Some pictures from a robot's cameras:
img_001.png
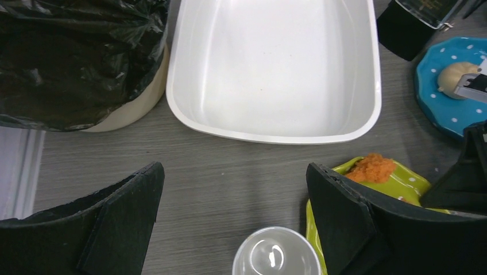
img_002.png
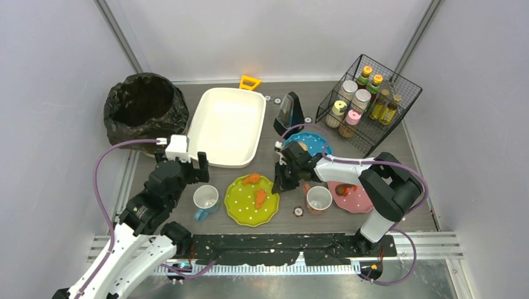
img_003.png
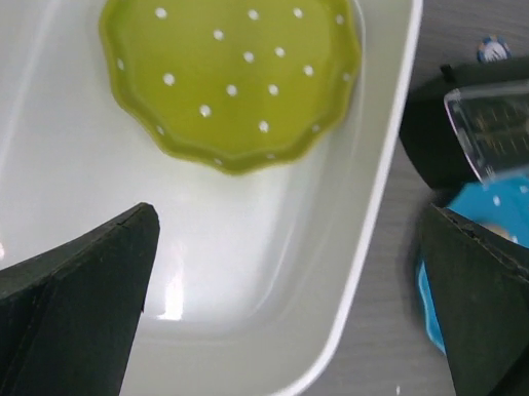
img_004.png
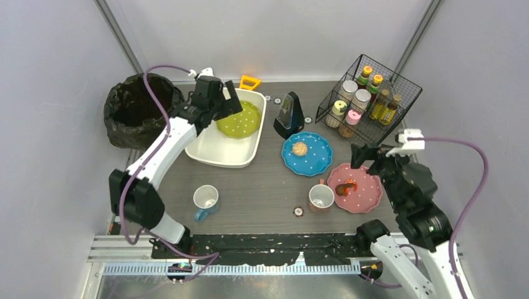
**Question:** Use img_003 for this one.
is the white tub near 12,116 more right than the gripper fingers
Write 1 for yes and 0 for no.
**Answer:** 0

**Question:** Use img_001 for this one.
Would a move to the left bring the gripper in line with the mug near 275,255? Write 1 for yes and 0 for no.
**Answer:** 0

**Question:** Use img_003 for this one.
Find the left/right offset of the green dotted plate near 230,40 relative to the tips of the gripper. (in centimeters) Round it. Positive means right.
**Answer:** -5

